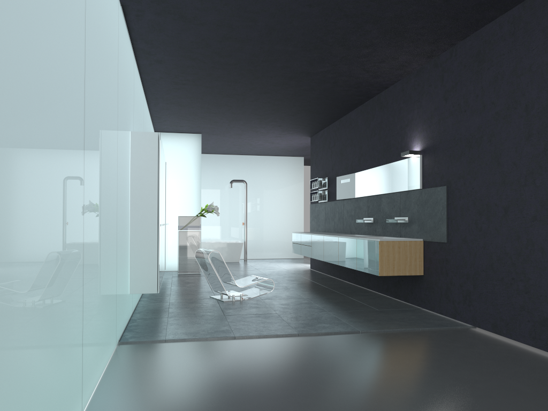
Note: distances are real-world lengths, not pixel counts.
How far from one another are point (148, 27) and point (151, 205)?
2295 millimetres

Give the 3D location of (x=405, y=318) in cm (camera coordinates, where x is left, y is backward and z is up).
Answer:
(-185, -666, -144)

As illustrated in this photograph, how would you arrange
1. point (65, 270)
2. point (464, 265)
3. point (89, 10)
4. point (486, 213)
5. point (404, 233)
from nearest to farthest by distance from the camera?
point (65, 270)
point (89, 10)
point (486, 213)
point (464, 265)
point (404, 233)

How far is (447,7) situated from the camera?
5.41m

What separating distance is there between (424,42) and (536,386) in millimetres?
4532

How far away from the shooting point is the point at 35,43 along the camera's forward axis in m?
2.18

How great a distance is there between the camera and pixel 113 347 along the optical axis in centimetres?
492

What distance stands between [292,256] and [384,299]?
30.5 ft

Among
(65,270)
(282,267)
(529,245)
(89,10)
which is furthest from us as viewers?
(282,267)

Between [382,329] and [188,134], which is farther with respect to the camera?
[188,134]

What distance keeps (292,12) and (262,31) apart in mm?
659

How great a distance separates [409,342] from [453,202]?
2.23m

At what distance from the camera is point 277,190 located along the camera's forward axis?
1741 centimetres

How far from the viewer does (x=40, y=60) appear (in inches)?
89.0

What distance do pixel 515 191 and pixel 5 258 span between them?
5181 millimetres

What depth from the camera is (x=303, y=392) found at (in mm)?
3791

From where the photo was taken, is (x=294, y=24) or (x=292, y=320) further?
(x=292, y=320)

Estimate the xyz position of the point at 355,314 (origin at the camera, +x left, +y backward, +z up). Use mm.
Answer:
(-1188, -6909, -1435)

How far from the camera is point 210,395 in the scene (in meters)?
3.72

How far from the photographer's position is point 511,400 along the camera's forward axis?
3619 mm

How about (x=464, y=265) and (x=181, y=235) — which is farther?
(x=181, y=235)

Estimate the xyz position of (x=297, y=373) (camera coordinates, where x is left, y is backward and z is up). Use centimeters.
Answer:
(-21, -426, -141)

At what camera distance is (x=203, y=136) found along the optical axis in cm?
1359
